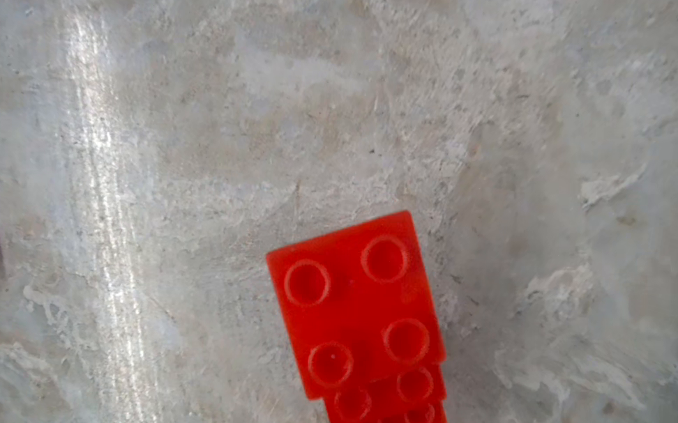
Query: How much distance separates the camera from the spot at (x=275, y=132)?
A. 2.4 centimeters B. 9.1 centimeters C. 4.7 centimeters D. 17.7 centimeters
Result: D. 17.7 centimeters
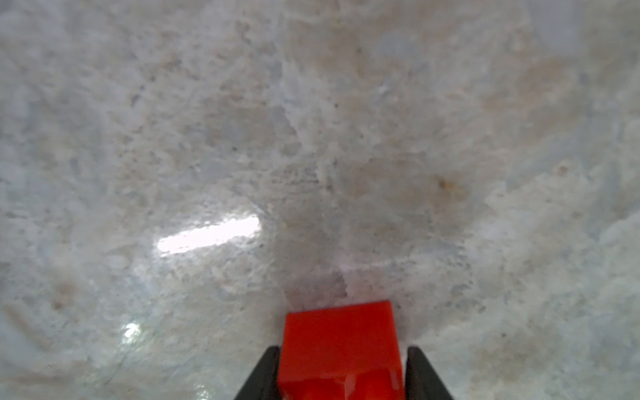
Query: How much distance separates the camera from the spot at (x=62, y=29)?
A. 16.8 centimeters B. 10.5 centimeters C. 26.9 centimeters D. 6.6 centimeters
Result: D. 6.6 centimeters
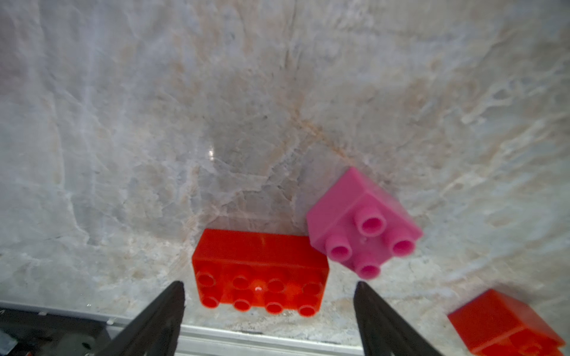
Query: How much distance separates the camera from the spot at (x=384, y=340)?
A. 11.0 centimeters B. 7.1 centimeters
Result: B. 7.1 centimeters
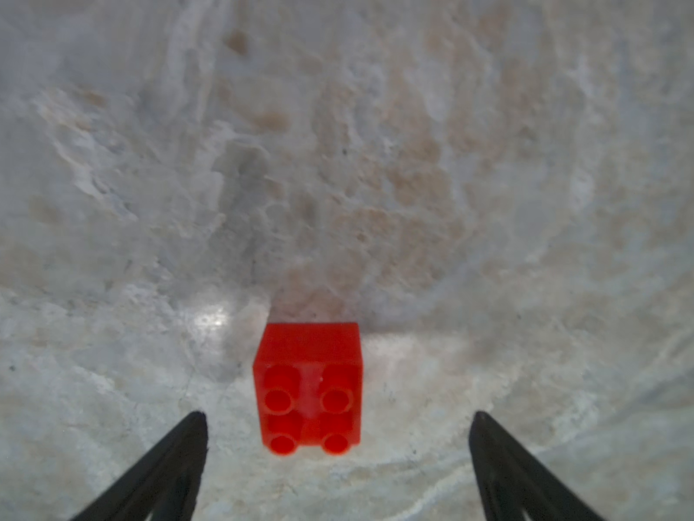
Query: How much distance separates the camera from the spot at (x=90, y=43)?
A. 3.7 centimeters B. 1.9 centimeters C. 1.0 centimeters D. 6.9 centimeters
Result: D. 6.9 centimeters
